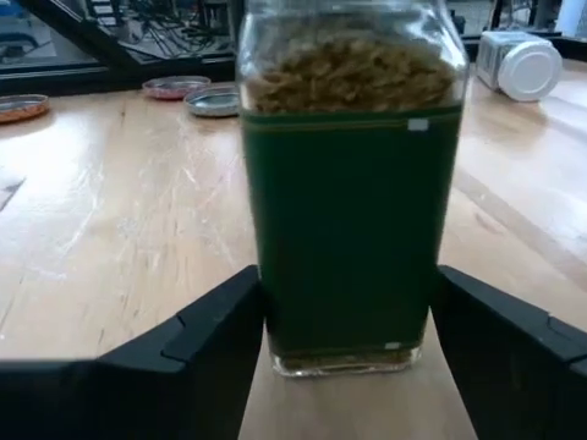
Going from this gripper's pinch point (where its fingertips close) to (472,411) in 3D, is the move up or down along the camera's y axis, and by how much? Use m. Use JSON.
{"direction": "down", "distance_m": 0.023}

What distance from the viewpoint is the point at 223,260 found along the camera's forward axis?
15.6 cm

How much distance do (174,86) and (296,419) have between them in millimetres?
345

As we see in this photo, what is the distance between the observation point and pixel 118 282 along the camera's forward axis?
0.485ft

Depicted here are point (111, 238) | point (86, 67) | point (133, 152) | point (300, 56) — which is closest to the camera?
point (300, 56)

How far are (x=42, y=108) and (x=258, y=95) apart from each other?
0.340m

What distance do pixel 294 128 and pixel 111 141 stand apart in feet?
0.793

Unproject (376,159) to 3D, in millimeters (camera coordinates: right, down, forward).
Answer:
(16, -12, 76)

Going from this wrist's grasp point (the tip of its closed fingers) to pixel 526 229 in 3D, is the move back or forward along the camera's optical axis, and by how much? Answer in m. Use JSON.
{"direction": "forward", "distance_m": 0.057}

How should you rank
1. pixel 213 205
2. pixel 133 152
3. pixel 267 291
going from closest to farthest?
1. pixel 267 291
2. pixel 213 205
3. pixel 133 152

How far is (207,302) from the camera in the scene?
82 mm

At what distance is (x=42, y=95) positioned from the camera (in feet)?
1.166

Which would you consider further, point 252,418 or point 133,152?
point 133,152

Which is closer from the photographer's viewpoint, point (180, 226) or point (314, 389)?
point (314, 389)

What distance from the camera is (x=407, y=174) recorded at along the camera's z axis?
0.078 metres

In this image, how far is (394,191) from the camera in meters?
0.080

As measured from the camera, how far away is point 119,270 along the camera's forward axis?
15.4 centimetres

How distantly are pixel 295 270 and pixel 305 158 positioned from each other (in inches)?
1.07

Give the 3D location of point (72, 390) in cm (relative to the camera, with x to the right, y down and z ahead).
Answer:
(-2.0, 1.5, 3.6)

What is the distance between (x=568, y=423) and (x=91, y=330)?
0.127 meters

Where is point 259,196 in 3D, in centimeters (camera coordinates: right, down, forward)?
(-0.7, -0.5, 8.2)

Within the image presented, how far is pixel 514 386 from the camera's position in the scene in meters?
0.068

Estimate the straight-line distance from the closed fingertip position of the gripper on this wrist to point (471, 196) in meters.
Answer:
0.113

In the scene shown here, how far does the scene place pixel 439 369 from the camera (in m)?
0.109

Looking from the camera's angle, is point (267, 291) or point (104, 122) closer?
point (267, 291)

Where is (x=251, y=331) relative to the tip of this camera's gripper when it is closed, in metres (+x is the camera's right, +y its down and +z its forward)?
(-0.025, 0.007, -0.018)

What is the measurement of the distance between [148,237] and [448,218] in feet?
0.429
